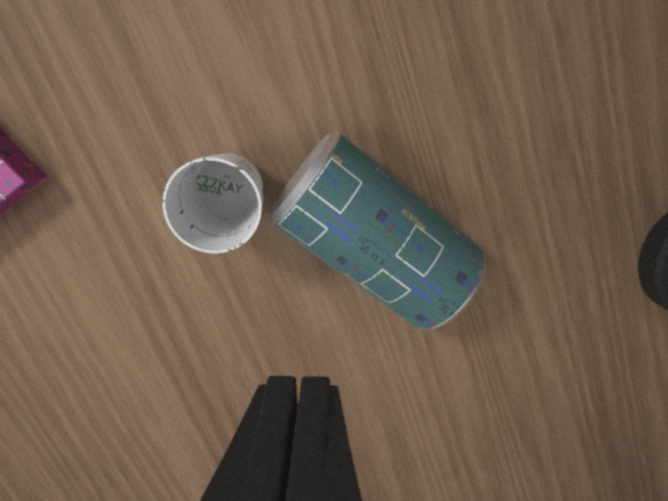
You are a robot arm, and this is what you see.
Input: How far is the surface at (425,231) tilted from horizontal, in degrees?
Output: 37°
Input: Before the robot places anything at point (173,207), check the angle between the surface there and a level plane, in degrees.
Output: 88°
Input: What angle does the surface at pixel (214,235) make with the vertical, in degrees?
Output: 3°
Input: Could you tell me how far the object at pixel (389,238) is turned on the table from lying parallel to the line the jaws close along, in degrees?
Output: 38°
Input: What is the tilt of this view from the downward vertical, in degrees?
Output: 17°
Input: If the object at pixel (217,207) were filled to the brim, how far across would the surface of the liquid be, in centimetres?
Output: 4.7 cm
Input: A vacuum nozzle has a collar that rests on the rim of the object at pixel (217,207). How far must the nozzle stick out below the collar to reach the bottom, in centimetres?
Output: 6.7 cm
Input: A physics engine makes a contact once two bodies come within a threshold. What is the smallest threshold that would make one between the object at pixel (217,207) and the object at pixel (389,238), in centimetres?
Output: 0.6 cm
